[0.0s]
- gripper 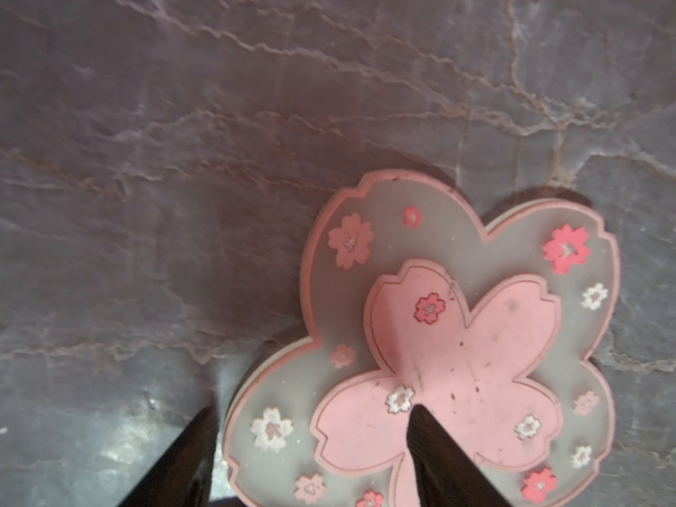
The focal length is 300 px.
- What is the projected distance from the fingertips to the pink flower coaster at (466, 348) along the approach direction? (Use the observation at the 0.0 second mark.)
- about 2.0 cm
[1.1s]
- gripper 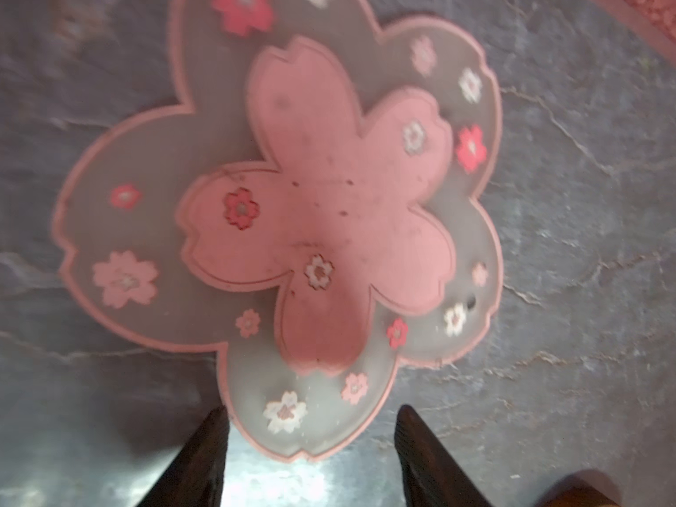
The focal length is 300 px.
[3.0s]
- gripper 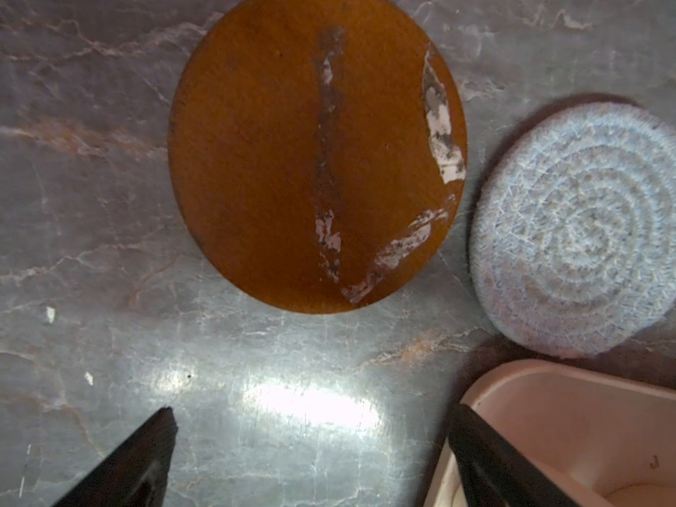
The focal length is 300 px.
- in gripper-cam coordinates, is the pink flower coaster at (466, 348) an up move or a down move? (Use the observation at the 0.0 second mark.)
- up
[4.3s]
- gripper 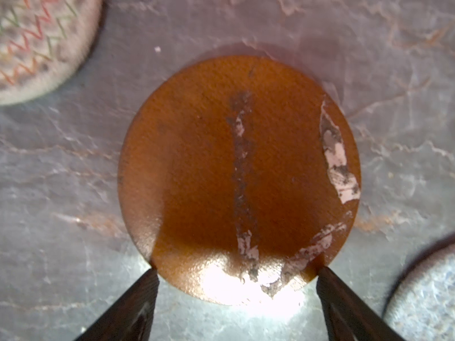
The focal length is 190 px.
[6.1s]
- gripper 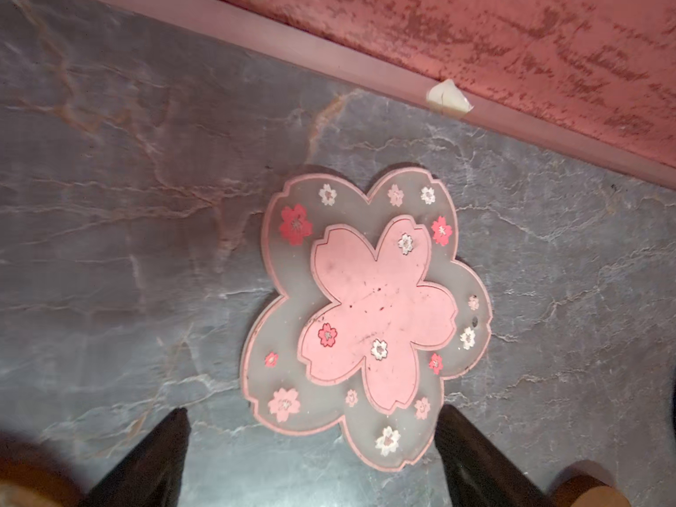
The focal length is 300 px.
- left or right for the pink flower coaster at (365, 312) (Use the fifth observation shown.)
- right
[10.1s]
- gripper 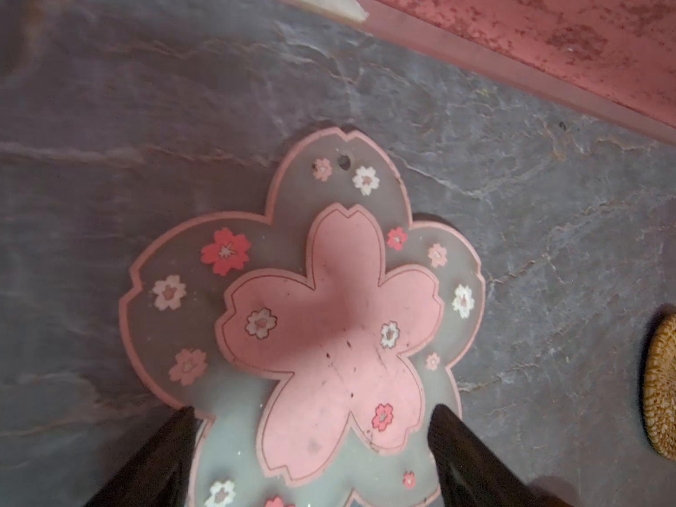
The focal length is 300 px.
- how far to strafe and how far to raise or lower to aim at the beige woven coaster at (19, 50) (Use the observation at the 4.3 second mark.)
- left by 9.0 cm and up by 9.3 cm
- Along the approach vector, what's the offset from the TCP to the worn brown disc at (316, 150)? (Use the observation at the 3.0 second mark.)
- about 5.1 cm
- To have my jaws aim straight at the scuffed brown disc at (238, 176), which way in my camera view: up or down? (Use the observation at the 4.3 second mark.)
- up
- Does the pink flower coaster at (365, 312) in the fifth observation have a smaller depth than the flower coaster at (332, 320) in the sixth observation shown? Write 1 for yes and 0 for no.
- 0
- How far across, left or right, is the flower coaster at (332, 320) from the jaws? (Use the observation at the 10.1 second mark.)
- right by 0.8 cm
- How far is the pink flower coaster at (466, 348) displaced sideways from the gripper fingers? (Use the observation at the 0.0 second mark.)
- right by 5.6 cm
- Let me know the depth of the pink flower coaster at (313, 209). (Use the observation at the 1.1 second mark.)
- about 10.0 cm
